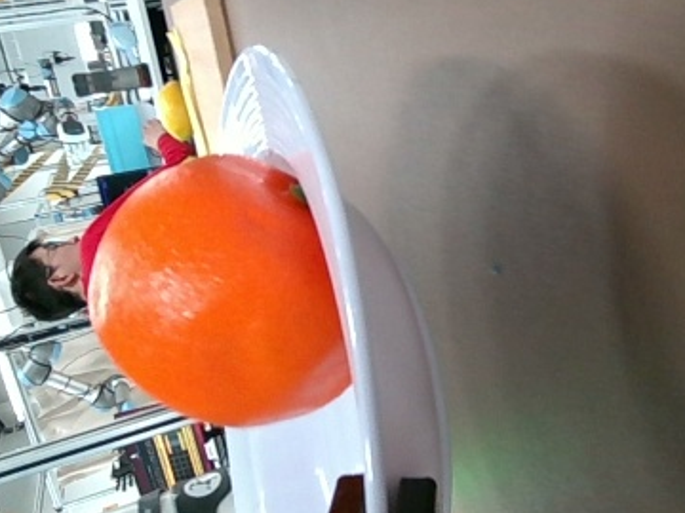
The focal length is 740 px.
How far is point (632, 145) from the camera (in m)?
0.18
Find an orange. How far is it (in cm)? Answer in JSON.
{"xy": [214, 310], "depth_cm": 16.6}
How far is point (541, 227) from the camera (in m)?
0.23
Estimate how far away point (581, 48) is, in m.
0.19
